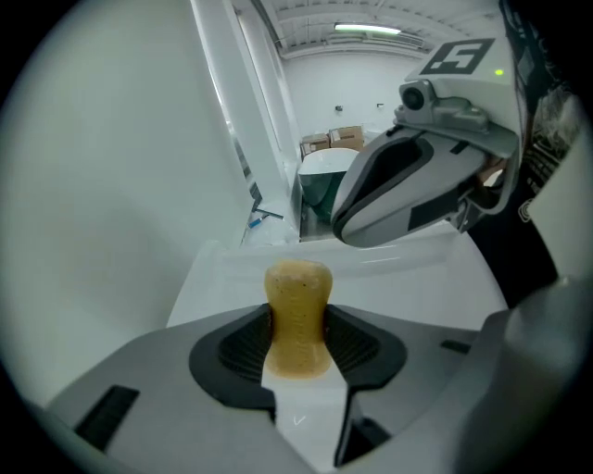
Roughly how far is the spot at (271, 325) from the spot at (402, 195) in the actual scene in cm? about 11.6 cm
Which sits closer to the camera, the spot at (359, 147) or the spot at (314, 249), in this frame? the spot at (314, 249)
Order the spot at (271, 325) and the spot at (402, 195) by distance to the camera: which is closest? the spot at (402, 195)
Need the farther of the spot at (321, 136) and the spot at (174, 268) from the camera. the spot at (321, 136)
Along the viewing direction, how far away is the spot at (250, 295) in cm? about 21.4 cm
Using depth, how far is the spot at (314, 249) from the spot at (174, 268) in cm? about 42.5 cm
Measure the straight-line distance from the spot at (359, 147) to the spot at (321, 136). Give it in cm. about 72.8 cm
